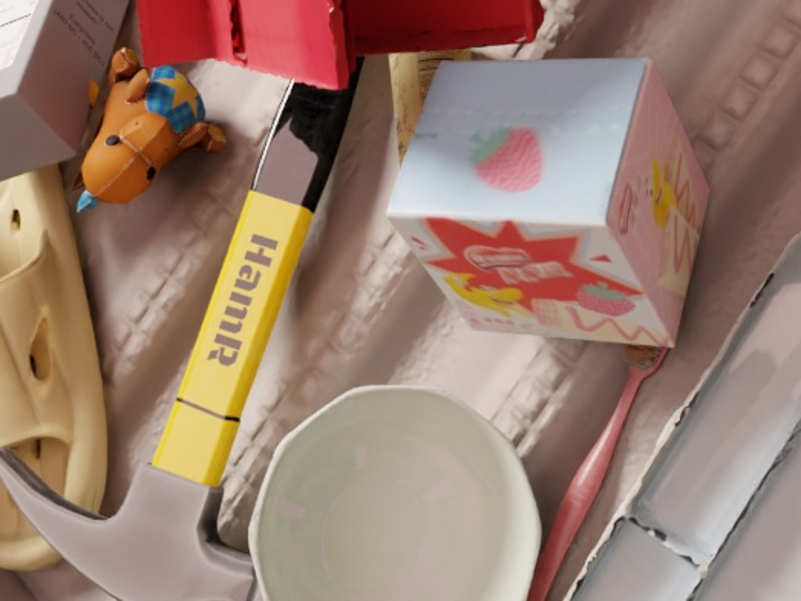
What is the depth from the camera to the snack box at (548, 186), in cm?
56.1
